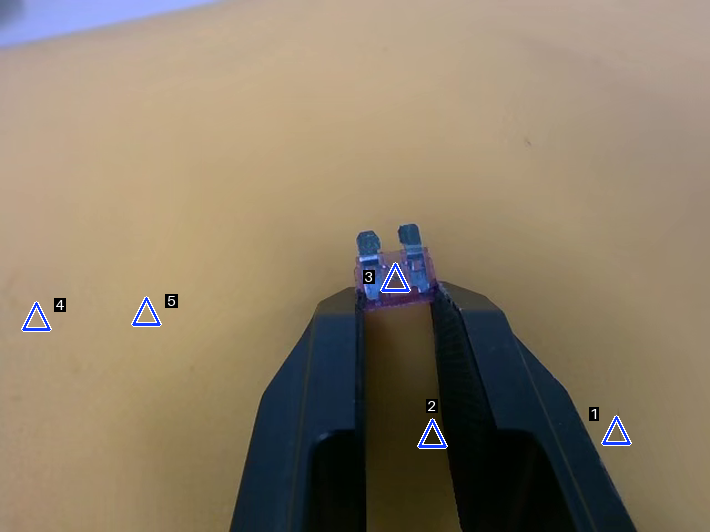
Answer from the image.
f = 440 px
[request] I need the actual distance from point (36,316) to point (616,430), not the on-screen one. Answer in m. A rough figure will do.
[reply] 0.13 meters
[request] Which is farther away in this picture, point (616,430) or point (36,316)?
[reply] point (36,316)
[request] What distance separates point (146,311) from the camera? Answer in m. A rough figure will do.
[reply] 0.11 meters
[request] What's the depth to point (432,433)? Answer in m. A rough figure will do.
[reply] 0.08 meters
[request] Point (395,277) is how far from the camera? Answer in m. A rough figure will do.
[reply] 0.10 meters
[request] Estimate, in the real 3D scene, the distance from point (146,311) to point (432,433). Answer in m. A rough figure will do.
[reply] 0.07 meters
